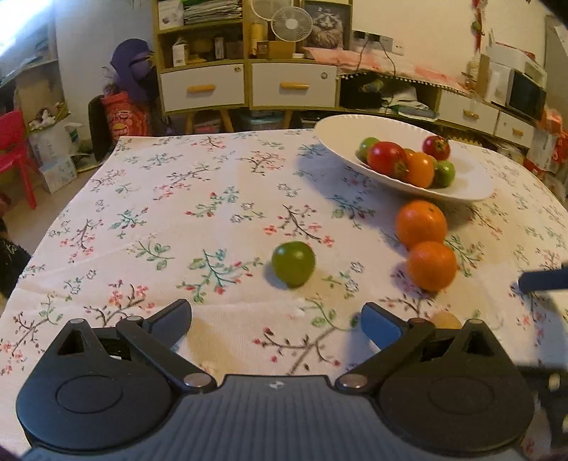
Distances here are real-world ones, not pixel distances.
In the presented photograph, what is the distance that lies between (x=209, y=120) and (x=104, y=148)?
57.9cm

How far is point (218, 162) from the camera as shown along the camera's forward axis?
0.961ft

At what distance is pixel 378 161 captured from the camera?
8.77 inches

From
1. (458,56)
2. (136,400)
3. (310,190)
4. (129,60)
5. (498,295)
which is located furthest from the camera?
(458,56)

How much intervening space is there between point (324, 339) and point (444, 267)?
89 mm

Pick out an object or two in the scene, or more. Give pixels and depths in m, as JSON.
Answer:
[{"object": "green fruit", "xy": [294, 264], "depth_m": 0.157}, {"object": "white plate", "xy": [469, 179], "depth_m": 0.235}, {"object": "red bag", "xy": [123, 115], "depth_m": 1.002}, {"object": "table stand drawer cabinets", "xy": [202, 89], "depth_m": 0.946}]

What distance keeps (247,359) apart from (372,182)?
21.5cm

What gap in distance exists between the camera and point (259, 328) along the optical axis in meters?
0.146

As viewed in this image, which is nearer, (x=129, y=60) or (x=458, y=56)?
(x=129, y=60)

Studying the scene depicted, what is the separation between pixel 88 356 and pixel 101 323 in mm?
101

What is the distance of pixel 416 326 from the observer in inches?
3.62

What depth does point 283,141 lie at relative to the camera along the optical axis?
342 millimetres

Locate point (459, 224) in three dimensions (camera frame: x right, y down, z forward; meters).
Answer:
(0.179, -0.018, 0.213)

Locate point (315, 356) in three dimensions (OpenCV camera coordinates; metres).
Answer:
(0.021, 0.061, 0.133)

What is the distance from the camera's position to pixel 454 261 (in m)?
0.147

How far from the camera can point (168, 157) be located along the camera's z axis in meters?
0.315

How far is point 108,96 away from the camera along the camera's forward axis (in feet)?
3.127

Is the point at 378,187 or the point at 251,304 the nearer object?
the point at 251,304
